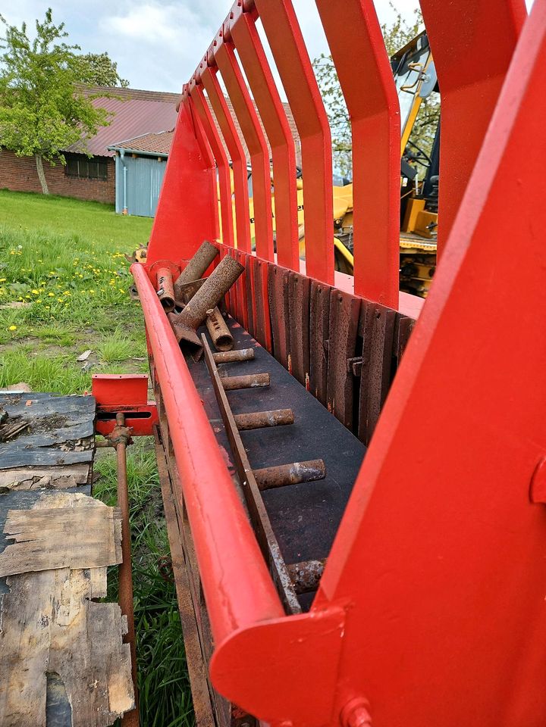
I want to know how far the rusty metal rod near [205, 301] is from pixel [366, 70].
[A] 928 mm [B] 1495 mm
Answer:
A
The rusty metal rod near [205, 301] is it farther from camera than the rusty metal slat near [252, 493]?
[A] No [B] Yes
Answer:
B
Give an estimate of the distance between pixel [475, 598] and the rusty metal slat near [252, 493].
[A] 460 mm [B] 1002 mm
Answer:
A
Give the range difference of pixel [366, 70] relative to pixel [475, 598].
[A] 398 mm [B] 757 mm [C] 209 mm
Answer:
A
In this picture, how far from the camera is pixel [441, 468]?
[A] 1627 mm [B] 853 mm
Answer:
B
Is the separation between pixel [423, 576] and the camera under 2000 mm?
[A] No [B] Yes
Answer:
B
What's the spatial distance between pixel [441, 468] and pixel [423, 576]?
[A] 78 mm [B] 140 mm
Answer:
B
